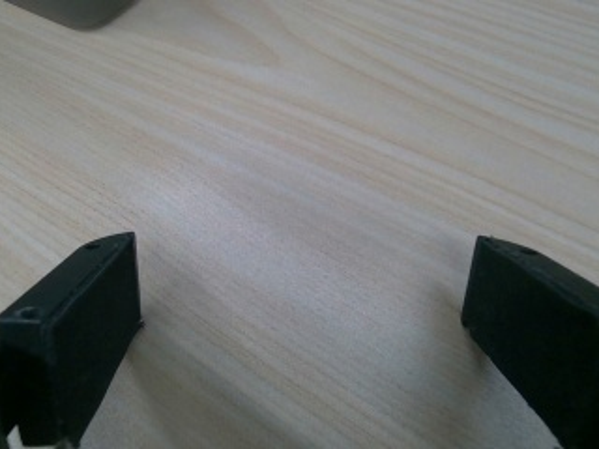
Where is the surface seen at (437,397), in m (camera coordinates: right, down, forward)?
(0.032, 0.040, 0.098)

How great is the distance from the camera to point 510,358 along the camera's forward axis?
8.0 centimetres

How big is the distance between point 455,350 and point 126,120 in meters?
0.12

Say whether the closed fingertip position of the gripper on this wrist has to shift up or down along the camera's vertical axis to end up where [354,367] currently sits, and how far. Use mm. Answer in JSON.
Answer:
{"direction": "down", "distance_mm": 28}

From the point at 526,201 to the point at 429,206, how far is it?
1.17 inches

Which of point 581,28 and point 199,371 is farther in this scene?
point 581,28

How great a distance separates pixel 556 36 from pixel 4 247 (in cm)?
20.5

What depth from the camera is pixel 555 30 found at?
0.17 metres

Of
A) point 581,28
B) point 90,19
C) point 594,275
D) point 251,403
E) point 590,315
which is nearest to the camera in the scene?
point 590,315

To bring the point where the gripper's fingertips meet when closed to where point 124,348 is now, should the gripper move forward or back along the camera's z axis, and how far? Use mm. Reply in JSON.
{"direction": "back", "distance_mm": 31}

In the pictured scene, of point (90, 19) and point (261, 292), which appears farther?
point (90, 19)

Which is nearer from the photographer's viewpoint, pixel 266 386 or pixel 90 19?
pixel 266 386

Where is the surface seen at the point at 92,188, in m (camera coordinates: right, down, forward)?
(-0.062, -0.011, 0.116)

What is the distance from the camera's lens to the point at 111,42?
146 mm

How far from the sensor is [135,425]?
88 millimetres

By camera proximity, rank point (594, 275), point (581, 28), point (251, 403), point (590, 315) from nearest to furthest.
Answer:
point (590, 315)
point (251, 403)
point (594, 275)
point (581, 28)

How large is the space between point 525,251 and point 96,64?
14.4 centimetres

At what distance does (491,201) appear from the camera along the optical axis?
12.6 centimetres

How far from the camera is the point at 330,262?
11.2cm

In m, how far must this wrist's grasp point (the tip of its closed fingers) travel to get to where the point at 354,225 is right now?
0.02

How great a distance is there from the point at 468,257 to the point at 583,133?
0.07 metres

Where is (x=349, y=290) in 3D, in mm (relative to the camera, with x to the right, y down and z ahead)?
(13, 17, 108)

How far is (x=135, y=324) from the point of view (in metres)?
0.10

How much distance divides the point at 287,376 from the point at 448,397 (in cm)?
3.8

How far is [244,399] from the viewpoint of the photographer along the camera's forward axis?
0.09 m

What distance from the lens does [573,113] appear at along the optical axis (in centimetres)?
14.6

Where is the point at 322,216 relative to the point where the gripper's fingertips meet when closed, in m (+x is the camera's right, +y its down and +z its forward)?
(0.008, -0.009, 0.006)
